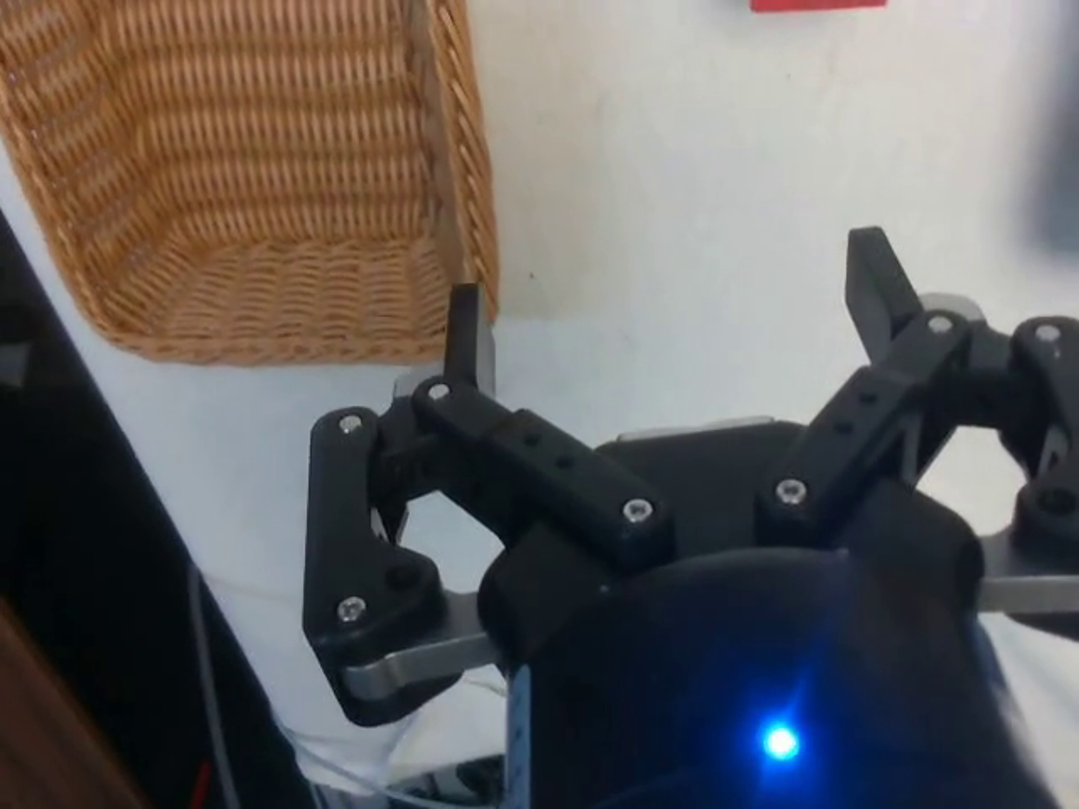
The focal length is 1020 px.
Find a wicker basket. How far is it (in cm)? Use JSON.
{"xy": [252, 302], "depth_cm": 49.8}
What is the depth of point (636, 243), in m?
0.50
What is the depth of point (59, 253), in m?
0.46
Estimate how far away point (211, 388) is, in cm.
59.0
